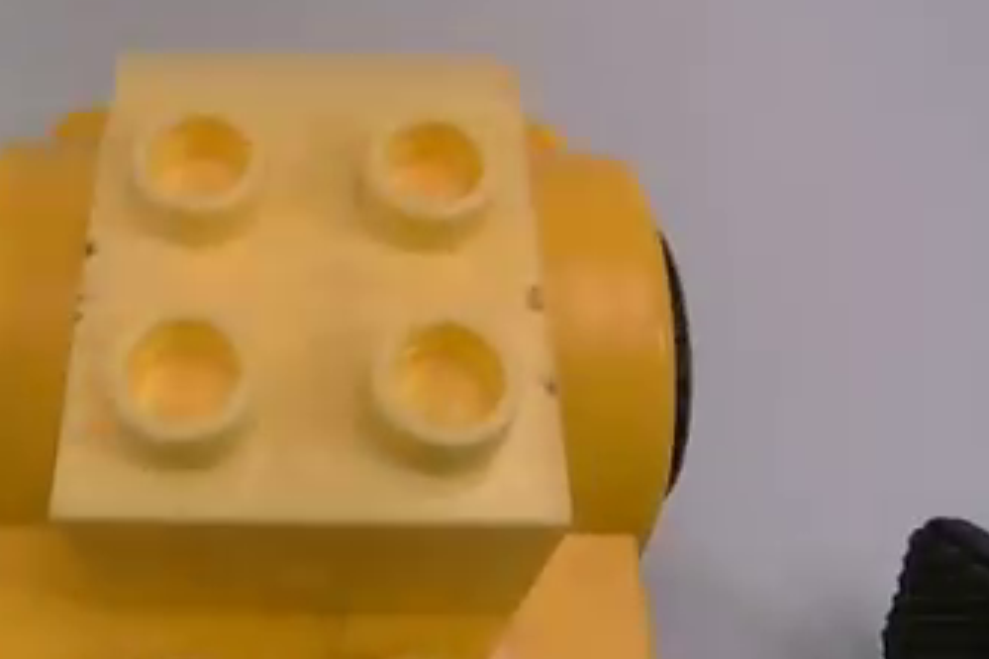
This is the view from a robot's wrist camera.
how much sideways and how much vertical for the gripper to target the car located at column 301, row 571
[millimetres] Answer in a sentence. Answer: The gripper is lined up with the car located at column 301, row 571 once it moves 2 mm to the left and 15 mm up.
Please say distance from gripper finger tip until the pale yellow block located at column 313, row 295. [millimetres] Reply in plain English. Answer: Distance from the fingertips to the pale yellow block located at column 313, row 295: 30 mm.
